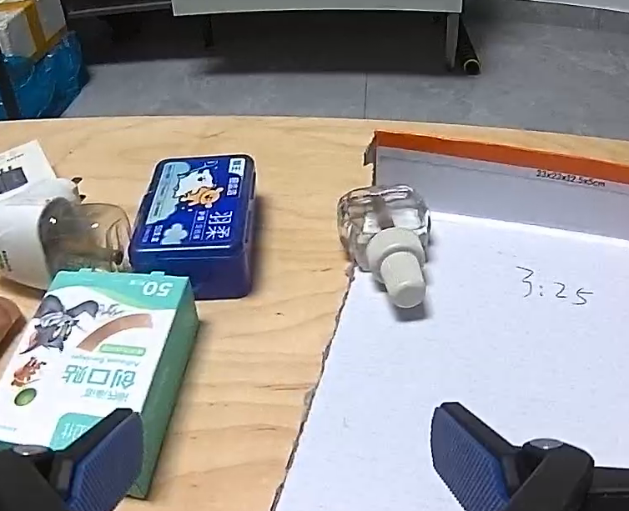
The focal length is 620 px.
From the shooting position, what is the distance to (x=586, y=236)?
328 millimetres

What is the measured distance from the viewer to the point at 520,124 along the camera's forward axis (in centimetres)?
118.9

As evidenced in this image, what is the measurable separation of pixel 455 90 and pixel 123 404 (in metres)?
1.214

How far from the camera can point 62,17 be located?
1298 millimetres

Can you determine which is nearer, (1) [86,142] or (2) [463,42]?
(1) [86,142]

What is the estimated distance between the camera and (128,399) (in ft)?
0.744

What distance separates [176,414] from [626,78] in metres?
1.466

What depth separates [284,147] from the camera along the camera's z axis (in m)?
0.421

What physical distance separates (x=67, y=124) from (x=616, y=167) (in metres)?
0.403

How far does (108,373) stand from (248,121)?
0.262m

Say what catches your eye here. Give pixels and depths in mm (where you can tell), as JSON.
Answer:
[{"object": "orange-rimmed tray", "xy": [559, 169], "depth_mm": 314}, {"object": "clear glass bottle", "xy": [388, 230]}]

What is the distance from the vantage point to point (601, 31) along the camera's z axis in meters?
1.561

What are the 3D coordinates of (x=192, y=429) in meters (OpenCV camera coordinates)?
(-0.052, 0.074, 0.253)

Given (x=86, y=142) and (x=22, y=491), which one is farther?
(x=86, y=142)

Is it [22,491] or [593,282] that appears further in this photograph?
[593,282]

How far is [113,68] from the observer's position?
1464 mm

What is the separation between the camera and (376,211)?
1.034ft

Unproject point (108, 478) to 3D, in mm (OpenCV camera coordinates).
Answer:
(-37, 41, 104)
